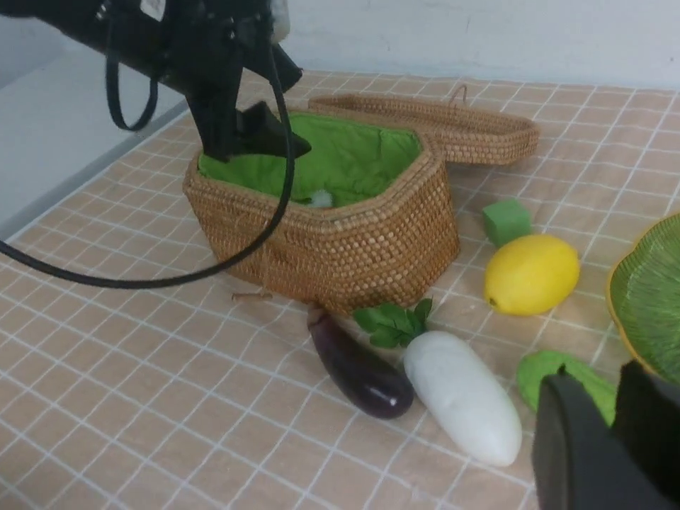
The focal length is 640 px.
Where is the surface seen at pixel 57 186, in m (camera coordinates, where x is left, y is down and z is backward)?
(0.444, -0.107, -1.022)

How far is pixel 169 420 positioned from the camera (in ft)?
1.879

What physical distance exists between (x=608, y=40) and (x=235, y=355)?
603 mm

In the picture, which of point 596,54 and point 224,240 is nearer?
point 224,240

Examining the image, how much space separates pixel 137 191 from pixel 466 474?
0.668 metres

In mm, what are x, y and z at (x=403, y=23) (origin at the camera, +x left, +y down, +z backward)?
(-94, -344, -963)

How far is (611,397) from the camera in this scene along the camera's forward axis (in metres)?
0.432

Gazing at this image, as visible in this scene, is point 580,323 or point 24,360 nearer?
point 580,323

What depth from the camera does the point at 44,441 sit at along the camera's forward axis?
1.944 feet

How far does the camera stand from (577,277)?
54.9 cm

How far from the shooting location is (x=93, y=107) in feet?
4.116

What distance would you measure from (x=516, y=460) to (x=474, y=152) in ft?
1.035

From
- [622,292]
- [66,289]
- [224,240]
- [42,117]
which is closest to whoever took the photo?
[622,292]

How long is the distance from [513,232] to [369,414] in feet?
0.793

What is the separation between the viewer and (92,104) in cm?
127.2

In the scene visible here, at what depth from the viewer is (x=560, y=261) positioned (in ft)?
1.751

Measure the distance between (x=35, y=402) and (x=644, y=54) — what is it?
799 mm

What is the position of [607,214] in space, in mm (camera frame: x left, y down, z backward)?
(-267, -41, -641)

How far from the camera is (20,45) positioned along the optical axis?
4.895 ft

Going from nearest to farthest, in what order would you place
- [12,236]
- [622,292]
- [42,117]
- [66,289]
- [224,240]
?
[622,292], [224,240], [66,289], [12,236], [42,117]

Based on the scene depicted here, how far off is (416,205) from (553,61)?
0.445 m

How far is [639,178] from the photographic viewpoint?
0.671 meters

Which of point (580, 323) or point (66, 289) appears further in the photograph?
point (66, 289)
